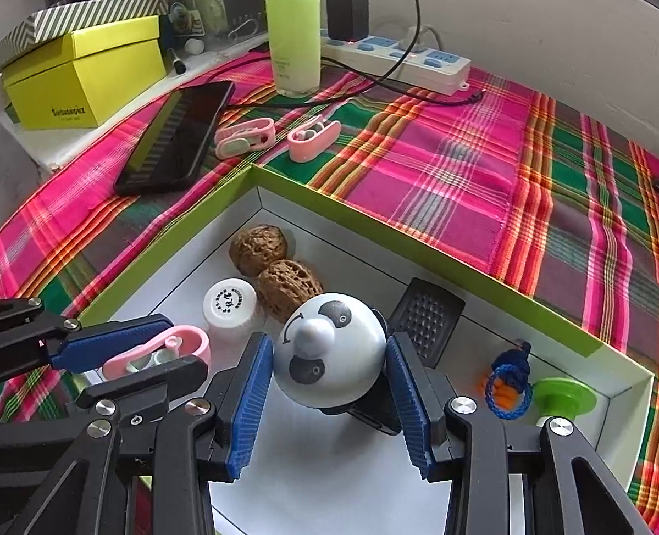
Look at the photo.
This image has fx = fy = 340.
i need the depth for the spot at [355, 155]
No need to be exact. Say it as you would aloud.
twenty-four centimetres

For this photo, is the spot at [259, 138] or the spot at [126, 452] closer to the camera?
the spot at [126, 452]

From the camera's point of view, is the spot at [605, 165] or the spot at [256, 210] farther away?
the spot at [605, 165]

